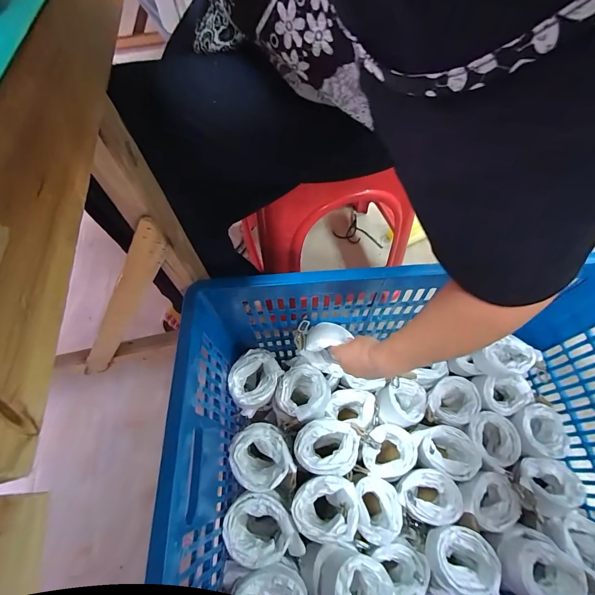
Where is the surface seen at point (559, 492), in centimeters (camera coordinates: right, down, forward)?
(48.9, 36.4, 57.9)

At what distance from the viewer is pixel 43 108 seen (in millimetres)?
169

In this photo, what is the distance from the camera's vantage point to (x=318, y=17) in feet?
0.590

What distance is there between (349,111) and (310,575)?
60.0 centimetres

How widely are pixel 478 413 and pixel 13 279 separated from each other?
0.729 meters

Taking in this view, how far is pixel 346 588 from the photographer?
1.386 feet

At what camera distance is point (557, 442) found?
59.2 cm

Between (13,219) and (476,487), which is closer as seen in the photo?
(13,219)

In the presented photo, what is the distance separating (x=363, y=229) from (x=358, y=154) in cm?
58.9

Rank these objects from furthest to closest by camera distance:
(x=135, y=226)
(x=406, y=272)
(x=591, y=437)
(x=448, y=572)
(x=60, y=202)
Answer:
(x=591, y=437)
(x=448, y=572)
(x=406, y=272)
(x=135, y=226)
(x=60, y=202)

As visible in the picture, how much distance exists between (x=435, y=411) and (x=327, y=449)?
0.765 ft

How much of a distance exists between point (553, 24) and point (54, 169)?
22.7 centimetres

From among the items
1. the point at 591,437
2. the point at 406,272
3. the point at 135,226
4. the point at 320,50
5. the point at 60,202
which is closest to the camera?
the point at 60,202

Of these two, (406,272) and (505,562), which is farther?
(505,562)

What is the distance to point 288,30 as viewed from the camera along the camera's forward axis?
0.203m

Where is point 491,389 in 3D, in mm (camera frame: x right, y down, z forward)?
(396, 189, 634)

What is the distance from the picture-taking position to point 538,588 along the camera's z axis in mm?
450

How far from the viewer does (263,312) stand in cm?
51.1

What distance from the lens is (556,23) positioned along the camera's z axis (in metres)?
0.097

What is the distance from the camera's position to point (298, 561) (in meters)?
0.495

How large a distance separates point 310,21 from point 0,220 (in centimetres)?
19.6

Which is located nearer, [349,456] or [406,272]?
[406,272]

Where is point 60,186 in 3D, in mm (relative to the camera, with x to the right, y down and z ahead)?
(-133, -62, 174)
